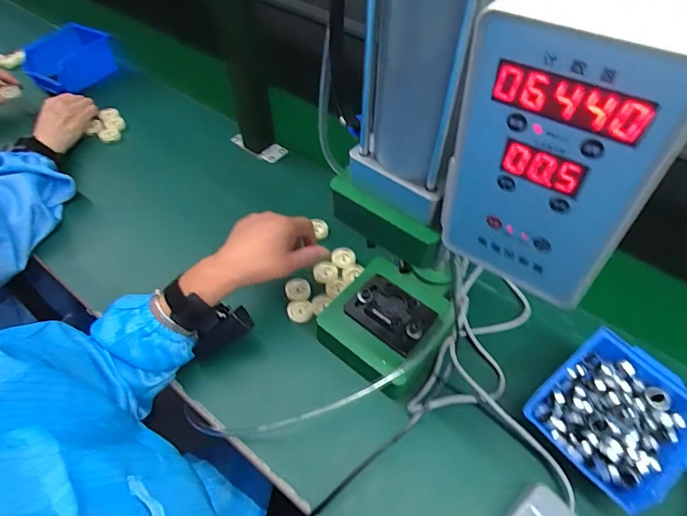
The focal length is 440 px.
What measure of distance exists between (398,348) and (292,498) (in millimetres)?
186

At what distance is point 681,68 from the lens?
0.148m

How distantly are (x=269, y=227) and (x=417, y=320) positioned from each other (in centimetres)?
19.5

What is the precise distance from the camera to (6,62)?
2.778 feet

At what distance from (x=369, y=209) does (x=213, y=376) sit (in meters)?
0.317

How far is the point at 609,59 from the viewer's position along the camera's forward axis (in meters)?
0.161

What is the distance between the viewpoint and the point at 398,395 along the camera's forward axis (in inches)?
19.99

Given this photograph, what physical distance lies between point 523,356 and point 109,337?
461 mm

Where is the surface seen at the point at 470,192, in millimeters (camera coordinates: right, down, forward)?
(74, -38, 256)

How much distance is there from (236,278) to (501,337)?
1.072 feet

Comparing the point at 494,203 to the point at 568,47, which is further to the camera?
the point at 494,203

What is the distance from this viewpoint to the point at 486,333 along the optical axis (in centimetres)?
54.1

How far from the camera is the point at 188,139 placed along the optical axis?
2.481 feet

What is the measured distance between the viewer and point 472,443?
47.4 centimetres

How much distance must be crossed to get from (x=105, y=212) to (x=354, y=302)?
43.8 cm

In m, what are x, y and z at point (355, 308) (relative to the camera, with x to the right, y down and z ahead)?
(0.014, 0.059, 0.510)

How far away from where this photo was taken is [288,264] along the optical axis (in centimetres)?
49.0

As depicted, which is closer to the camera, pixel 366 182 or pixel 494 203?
pixel 494 203

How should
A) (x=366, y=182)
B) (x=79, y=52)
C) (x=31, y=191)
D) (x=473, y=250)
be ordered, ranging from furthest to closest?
(x=79, y=52)
(x=31, y=191)
(x=366, y=182)
(x=473, y=250)

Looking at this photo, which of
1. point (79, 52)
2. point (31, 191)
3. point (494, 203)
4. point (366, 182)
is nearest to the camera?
point (494, 203)

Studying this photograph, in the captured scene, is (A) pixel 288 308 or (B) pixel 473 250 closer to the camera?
(B) pixel 473 250

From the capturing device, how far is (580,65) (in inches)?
6.68

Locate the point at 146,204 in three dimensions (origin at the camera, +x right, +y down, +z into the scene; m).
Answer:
(-0.315, -0.085, 0.699)
